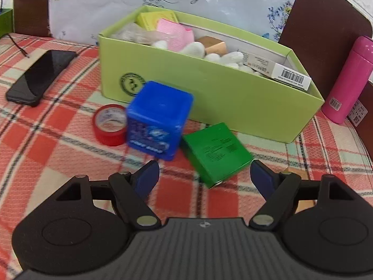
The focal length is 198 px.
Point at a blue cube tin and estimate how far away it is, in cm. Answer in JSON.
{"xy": [158, 120], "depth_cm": 16.5}
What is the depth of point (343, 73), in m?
0.327
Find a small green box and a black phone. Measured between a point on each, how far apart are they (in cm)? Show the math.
Small green box: pixel (216, 152), depth ≈ 20.5 cm
Black phone: pixel (40, 78), depth ≈ 21.7 cm
Gap in the image plane ≈ 27.7 cm
Depth gap = 21.7 - 20.5 = 1.2 cm
Total distance = sqrt(gap in the image plane^2 + depth gap^2) = sqrt(27.7^2 + 1.2^2) = 27.7 cm
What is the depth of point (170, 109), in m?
0.179
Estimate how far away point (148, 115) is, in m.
0.166
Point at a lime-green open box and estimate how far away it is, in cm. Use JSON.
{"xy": [215, 92], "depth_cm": 21.8}
